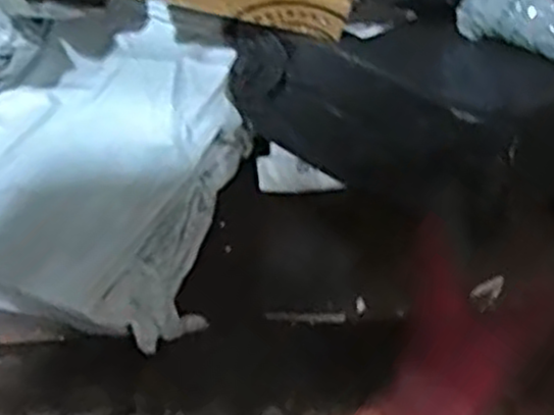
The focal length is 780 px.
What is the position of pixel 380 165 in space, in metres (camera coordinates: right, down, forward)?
(0.085, -0.035, 0.637)

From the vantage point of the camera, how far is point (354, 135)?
648 mm

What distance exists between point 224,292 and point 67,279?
5.99 inches

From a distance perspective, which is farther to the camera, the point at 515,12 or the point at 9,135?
the point at 9,135

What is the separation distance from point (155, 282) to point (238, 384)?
0.363ft

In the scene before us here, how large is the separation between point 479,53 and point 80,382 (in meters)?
0.415

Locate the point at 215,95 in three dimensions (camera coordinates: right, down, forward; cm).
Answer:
(-5.4, -10.2, 71.1)

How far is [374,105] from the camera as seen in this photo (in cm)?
62.3

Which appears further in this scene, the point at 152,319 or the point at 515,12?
the point at 152,319

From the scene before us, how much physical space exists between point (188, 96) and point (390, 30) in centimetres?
19.0

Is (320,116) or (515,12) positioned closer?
(515,12)

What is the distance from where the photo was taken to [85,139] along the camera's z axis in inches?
27.82

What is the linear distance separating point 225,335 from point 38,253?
0.170 meters

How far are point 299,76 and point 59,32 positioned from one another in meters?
0.233

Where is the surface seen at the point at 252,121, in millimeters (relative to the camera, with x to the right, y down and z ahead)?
(-22, -81, 740)

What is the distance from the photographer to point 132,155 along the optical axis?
679 mm

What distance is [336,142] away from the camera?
2.214 feet

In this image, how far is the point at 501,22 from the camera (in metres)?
0.608

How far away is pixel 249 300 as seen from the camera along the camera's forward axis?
0.718 metres

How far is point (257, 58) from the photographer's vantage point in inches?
27.06

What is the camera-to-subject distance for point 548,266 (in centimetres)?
67.4
